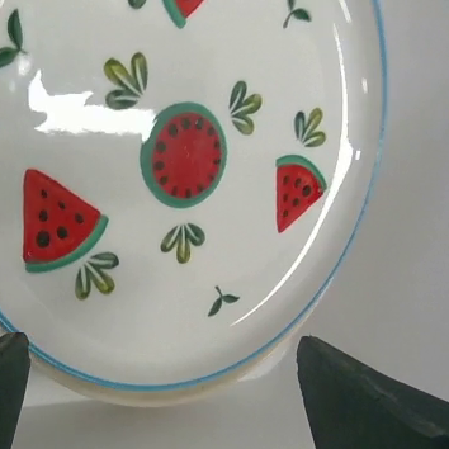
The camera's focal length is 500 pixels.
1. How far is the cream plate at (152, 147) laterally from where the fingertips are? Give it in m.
0.004 to the left
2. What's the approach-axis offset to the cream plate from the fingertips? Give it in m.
0.082
